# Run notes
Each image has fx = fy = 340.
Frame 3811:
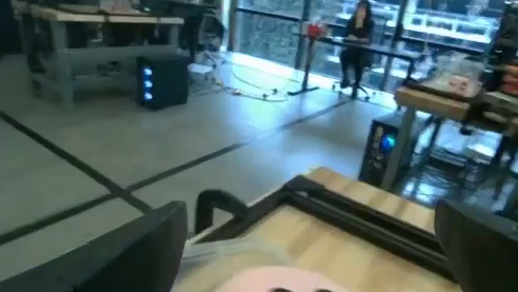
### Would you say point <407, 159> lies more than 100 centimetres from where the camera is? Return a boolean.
True

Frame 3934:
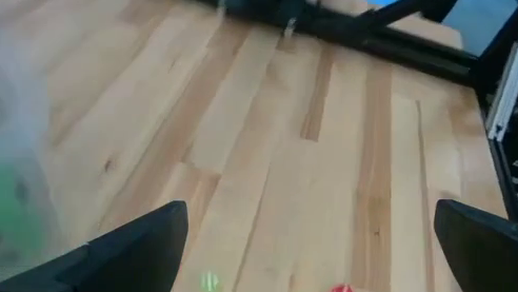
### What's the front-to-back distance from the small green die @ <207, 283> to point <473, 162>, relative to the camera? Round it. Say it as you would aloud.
Fourteen centimetres

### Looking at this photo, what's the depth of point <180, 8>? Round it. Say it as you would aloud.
Fifty-two centimetres

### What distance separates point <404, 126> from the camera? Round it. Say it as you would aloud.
Forty-three centimetres

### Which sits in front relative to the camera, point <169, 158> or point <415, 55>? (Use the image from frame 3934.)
Point <169, 158>

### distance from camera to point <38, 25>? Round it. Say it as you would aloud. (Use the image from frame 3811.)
Three hundred one centimetres

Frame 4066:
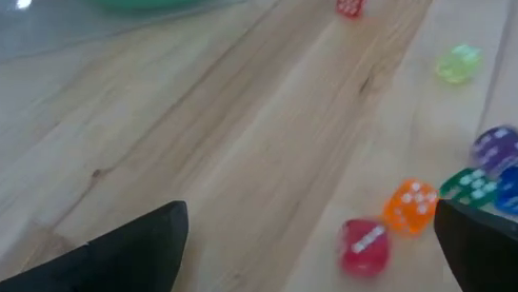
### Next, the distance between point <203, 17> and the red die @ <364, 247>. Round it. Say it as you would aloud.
Fourteen centimetres

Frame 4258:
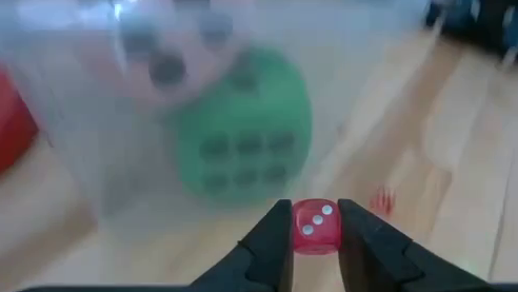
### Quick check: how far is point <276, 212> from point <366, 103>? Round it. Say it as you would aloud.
Thirty-three centimetres

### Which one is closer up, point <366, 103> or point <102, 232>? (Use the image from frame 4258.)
Point <102, 232>

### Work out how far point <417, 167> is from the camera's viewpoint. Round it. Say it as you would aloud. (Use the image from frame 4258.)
Thirty-two centimetres

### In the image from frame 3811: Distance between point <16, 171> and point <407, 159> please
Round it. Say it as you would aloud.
Two hundred thirty-nine centimetres

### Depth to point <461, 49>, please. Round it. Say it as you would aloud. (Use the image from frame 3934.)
Fifty-four centimetres

